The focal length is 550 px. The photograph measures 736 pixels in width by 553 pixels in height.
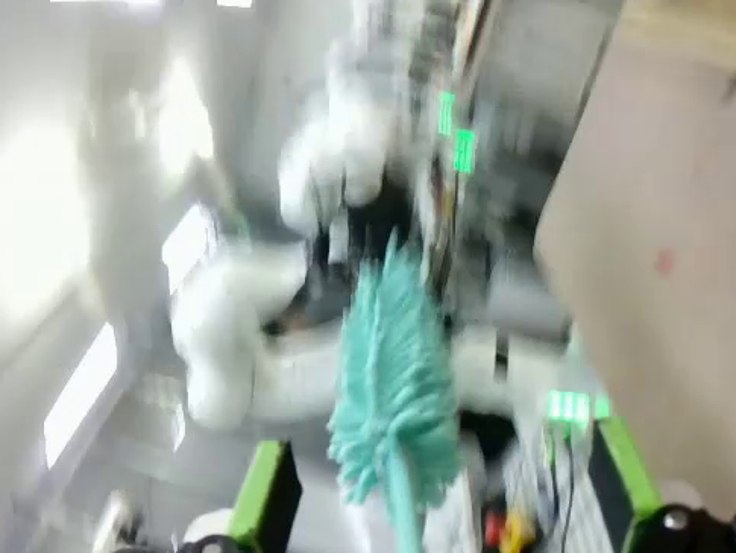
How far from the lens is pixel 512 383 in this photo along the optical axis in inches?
34.00

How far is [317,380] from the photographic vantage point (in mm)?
867

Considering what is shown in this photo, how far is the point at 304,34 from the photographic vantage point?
5.220 metres

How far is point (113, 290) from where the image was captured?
3240 mm

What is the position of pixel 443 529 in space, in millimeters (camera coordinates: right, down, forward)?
(161, 534, 1081)

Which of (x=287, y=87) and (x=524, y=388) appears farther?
(x=287, y=87)

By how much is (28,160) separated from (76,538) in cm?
212.3

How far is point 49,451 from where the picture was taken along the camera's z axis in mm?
2735

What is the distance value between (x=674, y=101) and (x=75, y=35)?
93.65 inches

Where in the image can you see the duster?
(393, 392)

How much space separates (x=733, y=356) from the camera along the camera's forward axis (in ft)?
1.356

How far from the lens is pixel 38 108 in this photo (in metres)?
1.969

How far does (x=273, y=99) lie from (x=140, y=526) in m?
5.415

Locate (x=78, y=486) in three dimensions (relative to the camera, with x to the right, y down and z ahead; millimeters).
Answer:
(-1787, 1288, 2916)

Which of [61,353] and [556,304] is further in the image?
[61,353]

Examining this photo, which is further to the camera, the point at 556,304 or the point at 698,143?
the point at 556,304

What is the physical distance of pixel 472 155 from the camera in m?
2.234

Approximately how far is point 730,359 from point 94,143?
2.835m
